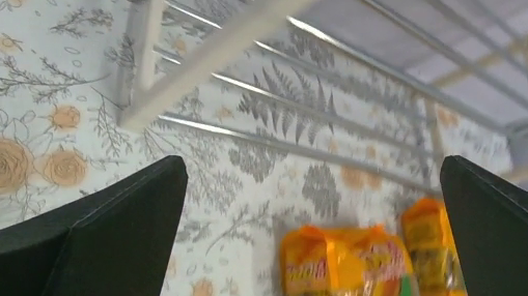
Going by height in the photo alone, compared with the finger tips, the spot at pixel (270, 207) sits lower.
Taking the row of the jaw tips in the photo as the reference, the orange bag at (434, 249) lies below it.
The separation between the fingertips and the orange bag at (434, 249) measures 16.7 inches.
